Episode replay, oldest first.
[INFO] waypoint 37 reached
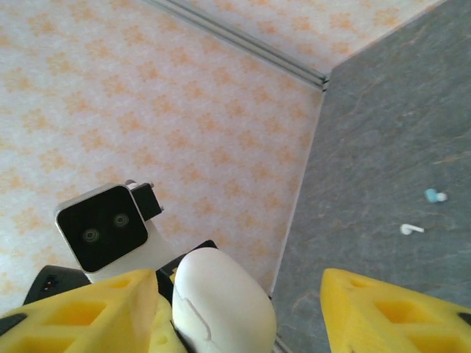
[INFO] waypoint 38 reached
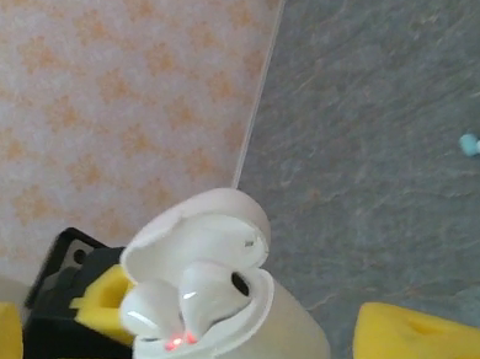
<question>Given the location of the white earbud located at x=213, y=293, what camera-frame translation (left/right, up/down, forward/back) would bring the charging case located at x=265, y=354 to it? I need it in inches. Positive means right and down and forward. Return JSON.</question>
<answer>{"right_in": -0.4, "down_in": -0.5, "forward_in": 0.1}</answer>
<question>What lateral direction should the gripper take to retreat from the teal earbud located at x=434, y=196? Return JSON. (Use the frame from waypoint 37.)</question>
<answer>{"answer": "left"}</answer>
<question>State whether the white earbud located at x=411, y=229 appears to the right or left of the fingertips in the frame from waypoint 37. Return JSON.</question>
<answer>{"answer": "right"}</answer>
